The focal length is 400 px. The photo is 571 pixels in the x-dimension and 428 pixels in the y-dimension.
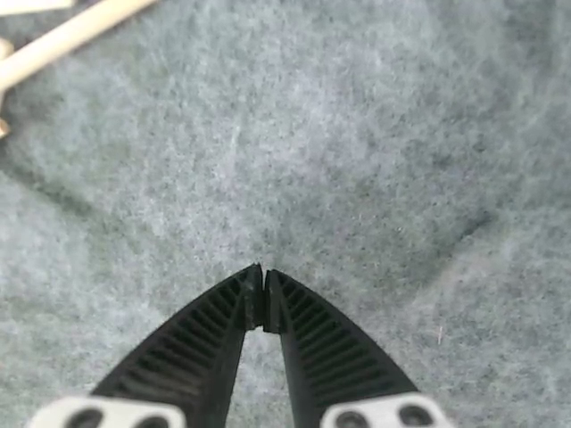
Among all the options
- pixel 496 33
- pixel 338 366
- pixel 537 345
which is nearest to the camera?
pixel 338 366

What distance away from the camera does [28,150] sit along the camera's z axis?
0.394ft

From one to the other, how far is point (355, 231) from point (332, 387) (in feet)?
0.181

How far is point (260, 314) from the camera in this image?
119mm

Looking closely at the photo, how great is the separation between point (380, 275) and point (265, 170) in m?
0.050

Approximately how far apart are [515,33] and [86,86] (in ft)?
0.403

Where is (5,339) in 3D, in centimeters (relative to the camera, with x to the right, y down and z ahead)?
(-9.7, 4.2, 13.5)

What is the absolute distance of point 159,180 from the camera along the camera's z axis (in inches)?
4.84

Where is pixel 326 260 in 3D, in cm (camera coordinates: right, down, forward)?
(1.0, 1.5, 13.0)

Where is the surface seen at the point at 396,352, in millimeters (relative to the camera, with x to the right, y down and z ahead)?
(35, 47, 138)

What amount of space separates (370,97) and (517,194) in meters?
0.055

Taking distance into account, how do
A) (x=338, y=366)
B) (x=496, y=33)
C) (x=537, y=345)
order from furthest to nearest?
(x=537, y=345) > (x=496, y=33) > (x=338, y=366)

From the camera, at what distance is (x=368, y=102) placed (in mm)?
118

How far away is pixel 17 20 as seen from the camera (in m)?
0.111

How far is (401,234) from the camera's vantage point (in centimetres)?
12.8

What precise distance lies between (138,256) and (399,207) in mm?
84

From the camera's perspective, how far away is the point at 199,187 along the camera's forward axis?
0.124 m

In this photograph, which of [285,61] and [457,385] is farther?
[457,385]

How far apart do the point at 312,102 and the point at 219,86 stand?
2.7 cm

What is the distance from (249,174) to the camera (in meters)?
0.123

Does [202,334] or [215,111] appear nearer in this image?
[202,334]

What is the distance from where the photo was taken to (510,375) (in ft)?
0.463
